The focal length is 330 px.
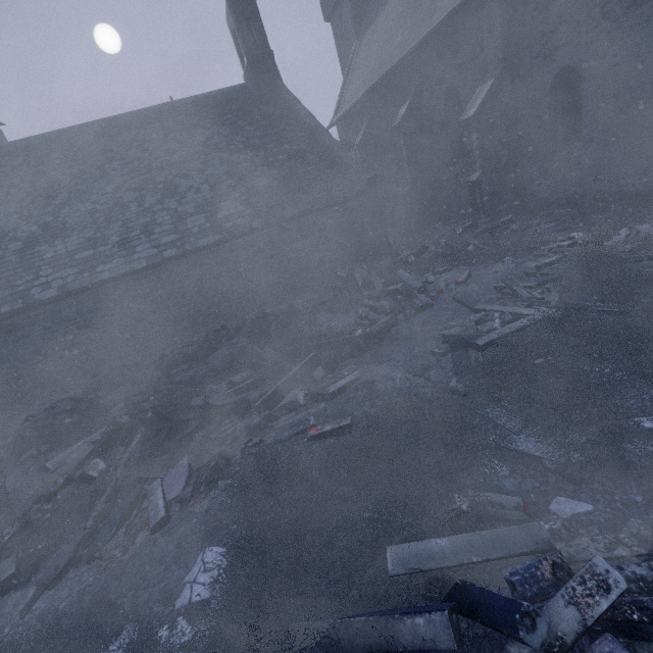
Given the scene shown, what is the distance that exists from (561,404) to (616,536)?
1.35 m

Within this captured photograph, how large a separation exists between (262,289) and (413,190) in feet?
27.6

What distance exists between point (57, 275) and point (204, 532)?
10434mm

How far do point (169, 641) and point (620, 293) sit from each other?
718 cm

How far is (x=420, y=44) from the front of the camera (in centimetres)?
1222

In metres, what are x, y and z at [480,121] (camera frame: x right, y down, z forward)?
(4.87, -6.49, 10.36)

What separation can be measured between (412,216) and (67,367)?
14.7 meters

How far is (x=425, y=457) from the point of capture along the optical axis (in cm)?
327

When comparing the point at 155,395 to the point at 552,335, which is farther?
the point at 155,395

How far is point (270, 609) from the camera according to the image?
8.00 ft

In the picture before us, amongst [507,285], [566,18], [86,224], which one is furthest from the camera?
[86,224]

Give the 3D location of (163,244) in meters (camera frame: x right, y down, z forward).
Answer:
(-5.41, -2.73, 10.85)

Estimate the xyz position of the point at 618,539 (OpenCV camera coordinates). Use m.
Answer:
(2.13, 1.55, 2.38)

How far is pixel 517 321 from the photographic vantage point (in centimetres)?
538

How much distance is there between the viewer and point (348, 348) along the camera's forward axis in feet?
21.6

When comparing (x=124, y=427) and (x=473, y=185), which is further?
(x=473, y=185)

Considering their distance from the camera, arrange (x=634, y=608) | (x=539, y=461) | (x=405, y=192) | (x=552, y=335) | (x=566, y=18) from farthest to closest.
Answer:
(x=405, y=192) > (x=566, y=18) > (x=552, y=335) > (x=539, y=461) > (x=634, y=608)

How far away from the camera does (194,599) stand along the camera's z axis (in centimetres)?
298

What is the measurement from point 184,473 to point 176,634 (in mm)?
2079

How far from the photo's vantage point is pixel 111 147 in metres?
13.4

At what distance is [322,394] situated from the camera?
17.4ft

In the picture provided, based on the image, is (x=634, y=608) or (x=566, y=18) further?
(x=566, y=18)

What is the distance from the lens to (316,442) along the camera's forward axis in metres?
4.48
